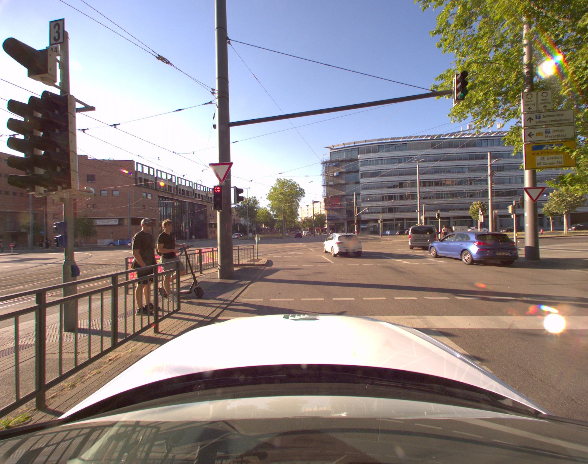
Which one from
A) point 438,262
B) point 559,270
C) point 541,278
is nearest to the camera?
point 541,278

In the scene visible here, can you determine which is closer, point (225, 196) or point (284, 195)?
point (225, 196)

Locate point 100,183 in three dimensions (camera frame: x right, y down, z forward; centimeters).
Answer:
(-4680, -1102, 5216)

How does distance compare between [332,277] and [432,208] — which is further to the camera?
[432,208]

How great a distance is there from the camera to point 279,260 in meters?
12.2

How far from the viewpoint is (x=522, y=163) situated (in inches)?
400

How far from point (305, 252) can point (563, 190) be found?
14466mm

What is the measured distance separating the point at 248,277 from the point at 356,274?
3.76m

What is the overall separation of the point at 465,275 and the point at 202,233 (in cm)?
7952

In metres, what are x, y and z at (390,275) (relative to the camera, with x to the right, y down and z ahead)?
(3.16, 1.51, 7.51)

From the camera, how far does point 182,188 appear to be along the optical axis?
235ft

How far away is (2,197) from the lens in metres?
48.9

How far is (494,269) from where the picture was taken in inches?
332

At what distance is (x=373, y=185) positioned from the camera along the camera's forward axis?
59422 millimetres

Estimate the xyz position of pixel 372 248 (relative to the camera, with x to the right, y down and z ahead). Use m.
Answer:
(6.21, 1.46, 18.29)

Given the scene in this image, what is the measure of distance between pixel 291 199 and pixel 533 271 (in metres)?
68.4

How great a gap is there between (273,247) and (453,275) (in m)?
18.5

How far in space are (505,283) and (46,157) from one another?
10602 millimetres

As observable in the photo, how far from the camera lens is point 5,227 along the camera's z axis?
170 feet

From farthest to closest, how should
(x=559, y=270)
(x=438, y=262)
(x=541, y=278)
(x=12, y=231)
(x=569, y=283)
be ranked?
(x=12, y=231), (x=438, y=262), (x=559, y=270), (x=541, y=278), (x=569, y=283)

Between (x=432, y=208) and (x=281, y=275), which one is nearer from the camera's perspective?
(x=281, y=275)

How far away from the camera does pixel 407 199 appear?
58132 mm

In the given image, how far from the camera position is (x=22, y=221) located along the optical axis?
4456 cm
